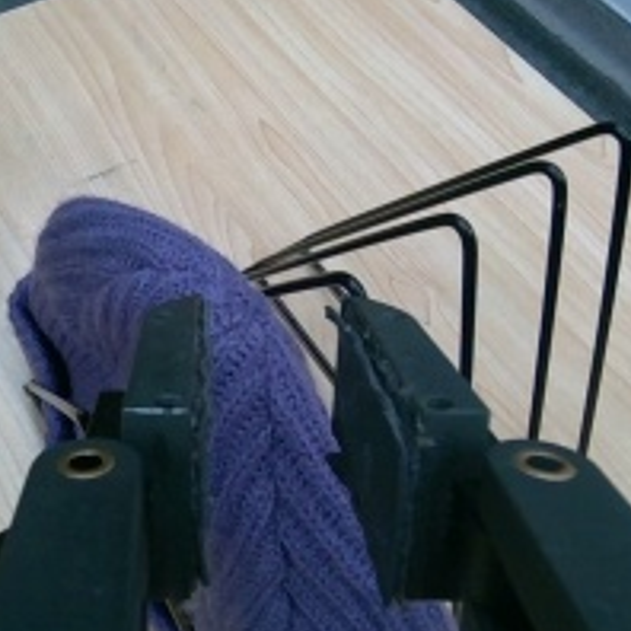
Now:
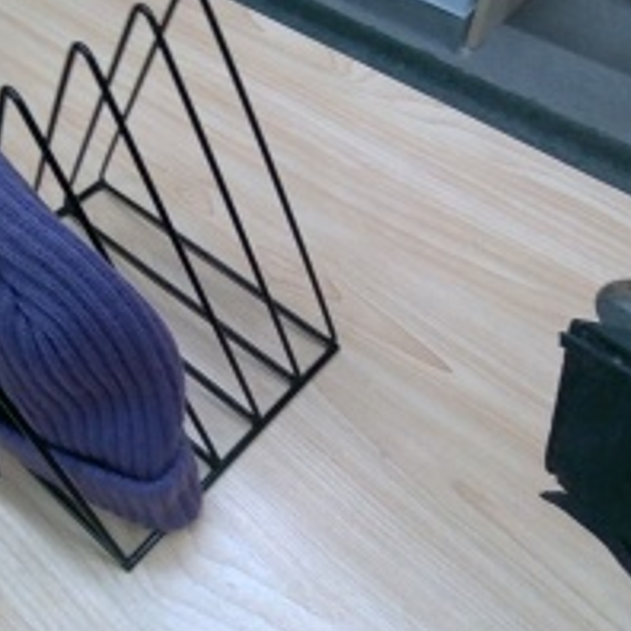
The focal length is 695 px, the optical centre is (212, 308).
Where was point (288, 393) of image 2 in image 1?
hidden
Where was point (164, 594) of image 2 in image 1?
out of view
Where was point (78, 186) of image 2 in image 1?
[270, 241]
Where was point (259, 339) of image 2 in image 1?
hidden
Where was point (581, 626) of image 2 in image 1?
out of view
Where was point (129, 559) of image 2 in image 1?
out of view
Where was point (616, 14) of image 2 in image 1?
out of view
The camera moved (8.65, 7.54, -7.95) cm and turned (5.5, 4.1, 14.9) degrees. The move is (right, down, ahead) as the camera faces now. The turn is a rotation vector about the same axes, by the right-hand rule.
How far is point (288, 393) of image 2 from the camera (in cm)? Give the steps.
Match in image 1: hidden, so can't triangulate
Depth by eye ≈ 35.7 cm
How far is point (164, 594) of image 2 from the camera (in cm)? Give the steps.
Match in image 1: out of view, so can't triangulate
Depth by eye ≈ 30.7 cm
